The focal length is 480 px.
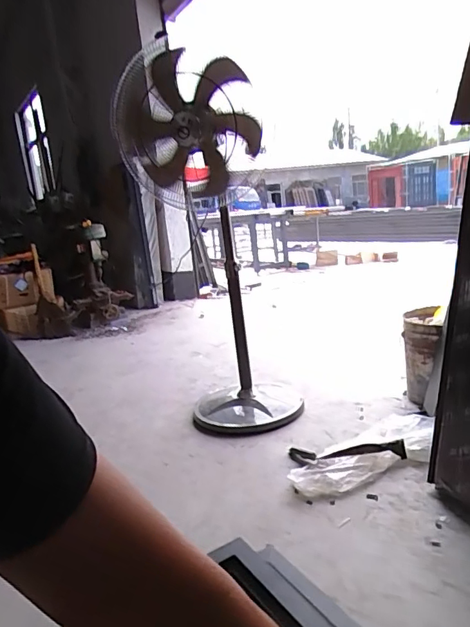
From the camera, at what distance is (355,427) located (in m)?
1.727

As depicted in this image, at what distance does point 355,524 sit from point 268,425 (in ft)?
2.000

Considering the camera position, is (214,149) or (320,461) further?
(214,149)

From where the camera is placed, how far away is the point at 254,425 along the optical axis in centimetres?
179.6

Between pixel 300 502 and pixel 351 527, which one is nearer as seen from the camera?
pixel 351 527

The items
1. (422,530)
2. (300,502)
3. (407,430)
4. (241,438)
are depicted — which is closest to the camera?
(422,530)

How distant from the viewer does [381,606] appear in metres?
0.961

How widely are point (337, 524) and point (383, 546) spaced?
5.34 inches

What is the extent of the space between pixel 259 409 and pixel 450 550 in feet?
2.895

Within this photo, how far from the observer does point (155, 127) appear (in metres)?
1.612

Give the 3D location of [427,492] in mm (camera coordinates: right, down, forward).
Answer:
(518, 483, 1288)

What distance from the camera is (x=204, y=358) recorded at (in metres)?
2.714

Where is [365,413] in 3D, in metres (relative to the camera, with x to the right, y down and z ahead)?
(0.483, 0.371, 1.770)

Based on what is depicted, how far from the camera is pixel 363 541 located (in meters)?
1.139

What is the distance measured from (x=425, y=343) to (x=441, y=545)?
2.560 feet

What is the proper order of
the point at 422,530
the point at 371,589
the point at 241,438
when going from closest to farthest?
the point at 371,589 → the point at 422,530 → the point at 241,438

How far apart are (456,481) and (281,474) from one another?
19.70 inches

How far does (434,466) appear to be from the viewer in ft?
4.156

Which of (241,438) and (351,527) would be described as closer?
(351,527)

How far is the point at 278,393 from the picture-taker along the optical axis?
211.7 centimetres

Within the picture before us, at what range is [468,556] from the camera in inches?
41.85

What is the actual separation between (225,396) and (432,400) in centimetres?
80.0

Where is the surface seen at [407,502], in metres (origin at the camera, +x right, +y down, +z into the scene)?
(0.457, 0.499, 1.263)
